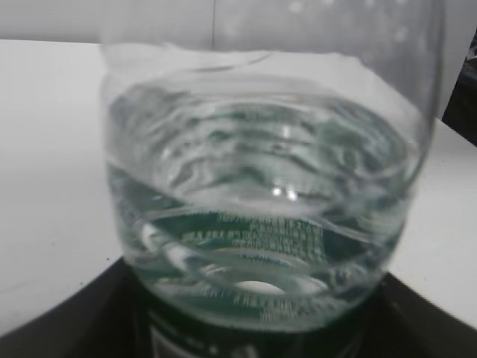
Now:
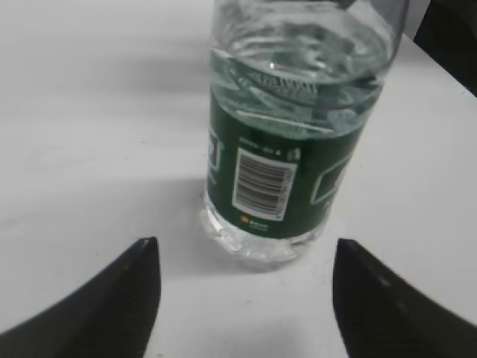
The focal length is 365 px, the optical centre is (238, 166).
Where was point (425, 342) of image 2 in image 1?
on the gripper
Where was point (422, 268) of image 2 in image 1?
out of view
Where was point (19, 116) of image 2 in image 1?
out of view
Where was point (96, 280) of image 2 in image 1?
on the gripper
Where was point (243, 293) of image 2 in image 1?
out of view
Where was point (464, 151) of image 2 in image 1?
out of view
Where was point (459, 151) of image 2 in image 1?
out of view
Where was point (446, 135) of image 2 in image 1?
out of view
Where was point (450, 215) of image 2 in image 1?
out of view
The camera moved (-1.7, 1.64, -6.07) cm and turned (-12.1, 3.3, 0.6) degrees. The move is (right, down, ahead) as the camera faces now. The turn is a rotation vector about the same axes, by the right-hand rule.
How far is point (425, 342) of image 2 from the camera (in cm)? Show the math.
Same point in image 1: it moves with the camera, so can't triangulate
Estimated depth ≈ 6.5 cm
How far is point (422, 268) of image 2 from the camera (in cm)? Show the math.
Same point in image 1: out of view, so can't triangulate
Estimated depth ≈ 17.5 cm
